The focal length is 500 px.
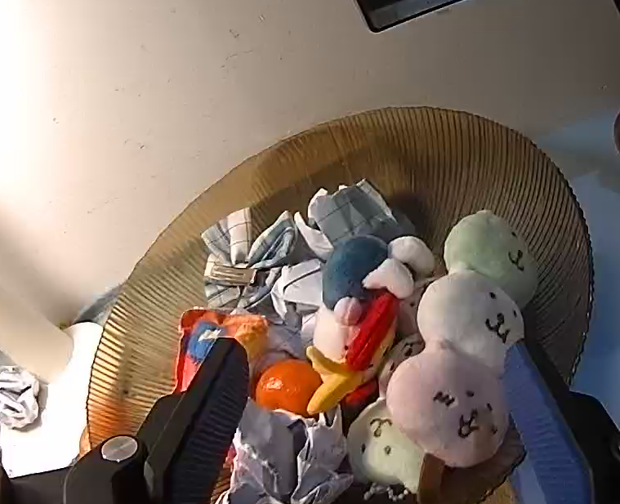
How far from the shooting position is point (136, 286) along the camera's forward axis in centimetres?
31.4

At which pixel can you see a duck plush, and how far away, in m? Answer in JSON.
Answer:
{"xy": [367, 309], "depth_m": 0.210}

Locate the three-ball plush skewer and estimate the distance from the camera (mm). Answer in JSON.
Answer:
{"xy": [470, 334], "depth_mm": 178}

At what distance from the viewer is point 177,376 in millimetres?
264

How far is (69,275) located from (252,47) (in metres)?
0.263

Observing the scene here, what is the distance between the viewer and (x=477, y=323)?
18.0cm

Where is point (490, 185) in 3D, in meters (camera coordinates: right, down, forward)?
(0.092, -0.034, 0.245)

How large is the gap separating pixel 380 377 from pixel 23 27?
0.301 metres

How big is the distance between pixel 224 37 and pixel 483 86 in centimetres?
17.0

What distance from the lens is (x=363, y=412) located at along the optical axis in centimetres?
21.2

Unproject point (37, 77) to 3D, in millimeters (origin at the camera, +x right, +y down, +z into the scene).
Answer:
(-190, -114, 293)

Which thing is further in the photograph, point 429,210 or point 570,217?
point 429,210

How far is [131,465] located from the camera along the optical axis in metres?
0.077

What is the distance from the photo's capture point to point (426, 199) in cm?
28.5

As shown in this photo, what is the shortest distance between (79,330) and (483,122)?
1.200 ft

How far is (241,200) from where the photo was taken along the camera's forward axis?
0.345 metres

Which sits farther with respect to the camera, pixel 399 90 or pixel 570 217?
pixel 399 90

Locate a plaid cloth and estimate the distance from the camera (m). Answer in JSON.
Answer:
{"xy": [278, 244], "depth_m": 0.298}

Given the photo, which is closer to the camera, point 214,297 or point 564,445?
point 564,445

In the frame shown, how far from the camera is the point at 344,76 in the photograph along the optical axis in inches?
11.91
